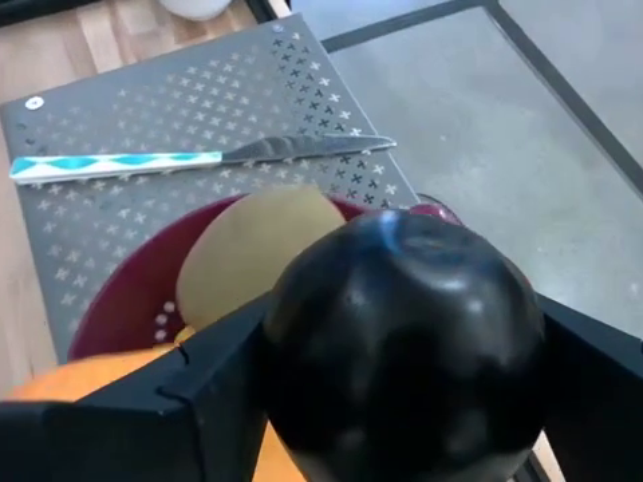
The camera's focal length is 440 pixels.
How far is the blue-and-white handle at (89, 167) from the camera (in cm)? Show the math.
True span ≈ 11.7 cm
Endpoints: (11, 171), (217, 163)
Apparent span = sqrt((217 - 11)^2 + (171 - 163)^2) = 206 px
Distance = focal length * true span / apparent span = 440 * 11.7 / 206 = 25.0 cm
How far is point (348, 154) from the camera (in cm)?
27.9
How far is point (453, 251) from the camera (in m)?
0.077
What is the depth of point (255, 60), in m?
0.308
